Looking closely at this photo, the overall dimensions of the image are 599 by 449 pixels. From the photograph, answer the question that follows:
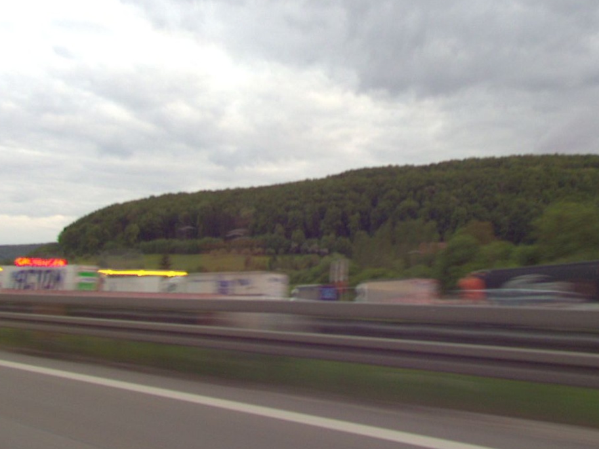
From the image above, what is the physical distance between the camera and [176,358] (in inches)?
442

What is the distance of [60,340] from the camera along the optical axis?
1484 centimetres

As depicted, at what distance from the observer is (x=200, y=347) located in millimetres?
9691

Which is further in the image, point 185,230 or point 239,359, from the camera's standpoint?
point 185,230

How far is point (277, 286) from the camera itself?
216ft

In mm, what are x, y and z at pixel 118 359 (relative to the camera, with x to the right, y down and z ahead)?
(-3397, 2464, 12171)

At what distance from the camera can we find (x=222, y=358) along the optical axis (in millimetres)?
11355

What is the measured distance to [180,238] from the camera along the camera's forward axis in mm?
53282

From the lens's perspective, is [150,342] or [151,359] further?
[151,359]

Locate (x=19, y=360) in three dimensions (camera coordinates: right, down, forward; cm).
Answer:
(-514, 243, 1192)

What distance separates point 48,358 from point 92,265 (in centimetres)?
5294

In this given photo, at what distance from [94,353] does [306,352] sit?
20.3 feet

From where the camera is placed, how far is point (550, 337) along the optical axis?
31.1 ft

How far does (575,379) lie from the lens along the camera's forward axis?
19.8 feet

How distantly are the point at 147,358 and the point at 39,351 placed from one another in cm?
376

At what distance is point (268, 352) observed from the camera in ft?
28.5

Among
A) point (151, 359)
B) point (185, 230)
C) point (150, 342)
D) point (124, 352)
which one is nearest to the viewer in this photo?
point (150, 342)

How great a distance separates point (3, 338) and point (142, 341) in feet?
22.1

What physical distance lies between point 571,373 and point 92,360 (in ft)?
29.7

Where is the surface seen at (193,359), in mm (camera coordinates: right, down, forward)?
(-1880, 2316, 11439)

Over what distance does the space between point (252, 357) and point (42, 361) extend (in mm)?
4057

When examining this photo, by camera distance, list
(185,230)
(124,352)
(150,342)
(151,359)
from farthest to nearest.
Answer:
(185,230) → (124,352) → (151,359) → (150,342)
